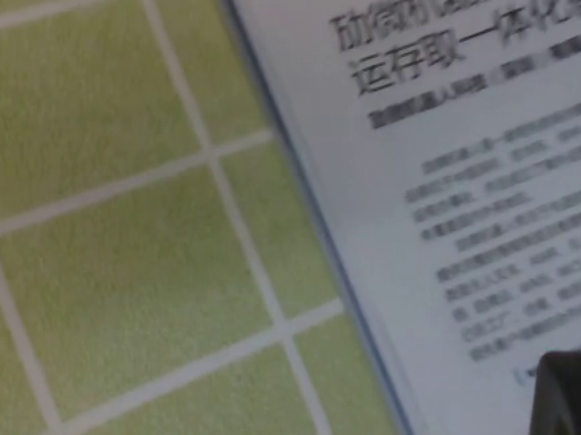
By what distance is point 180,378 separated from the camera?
187 millimetres

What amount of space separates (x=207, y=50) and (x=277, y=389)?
0.088 m

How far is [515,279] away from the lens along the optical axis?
21.9cm

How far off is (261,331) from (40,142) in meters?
0.070

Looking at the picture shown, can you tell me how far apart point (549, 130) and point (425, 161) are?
0.136 feet

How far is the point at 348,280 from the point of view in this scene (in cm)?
20.5

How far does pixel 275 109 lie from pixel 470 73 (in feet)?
0.197

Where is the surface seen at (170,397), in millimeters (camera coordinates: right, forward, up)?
(-28, 185, -42)

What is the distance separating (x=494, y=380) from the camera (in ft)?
0.690

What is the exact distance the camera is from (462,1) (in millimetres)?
234

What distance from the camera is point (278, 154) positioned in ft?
0.678

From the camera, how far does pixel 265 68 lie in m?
0.211

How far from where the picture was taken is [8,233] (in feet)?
0.600

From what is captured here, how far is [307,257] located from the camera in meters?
0.203

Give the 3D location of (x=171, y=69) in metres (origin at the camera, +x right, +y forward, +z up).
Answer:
(-0.030, 0.204, 0.038)

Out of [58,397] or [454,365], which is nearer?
[58,397]

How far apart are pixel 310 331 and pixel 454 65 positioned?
8.8cm

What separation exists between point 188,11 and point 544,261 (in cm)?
11.8

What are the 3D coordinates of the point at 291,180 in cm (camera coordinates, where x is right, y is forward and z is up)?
(0.0, 20.6, 1.0)
